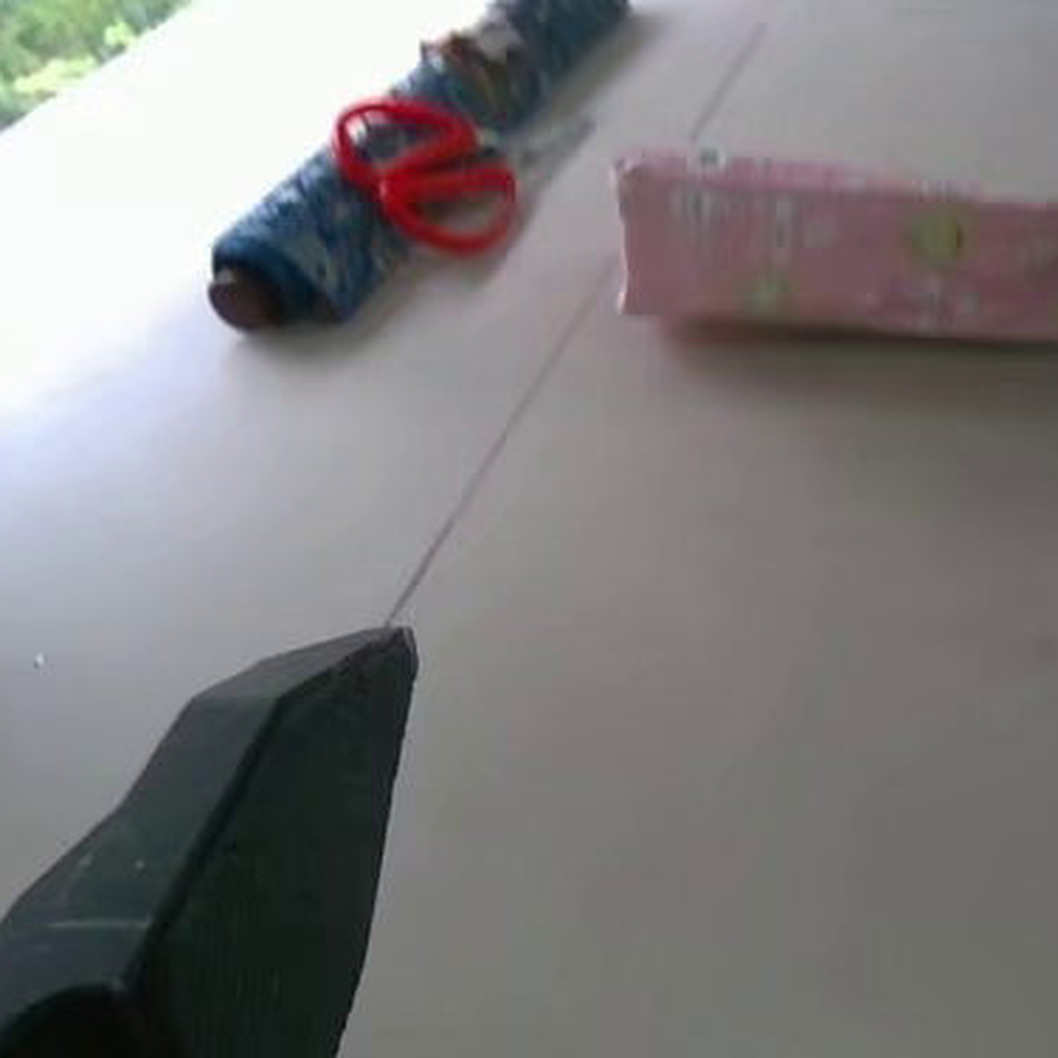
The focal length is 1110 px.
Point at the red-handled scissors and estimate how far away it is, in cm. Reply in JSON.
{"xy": [457, 164], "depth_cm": 52.2}
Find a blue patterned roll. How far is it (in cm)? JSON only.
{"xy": [313, 243], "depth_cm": 46.6}
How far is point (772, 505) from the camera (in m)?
0.388
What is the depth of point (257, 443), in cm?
43.1
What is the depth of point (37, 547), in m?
0.399
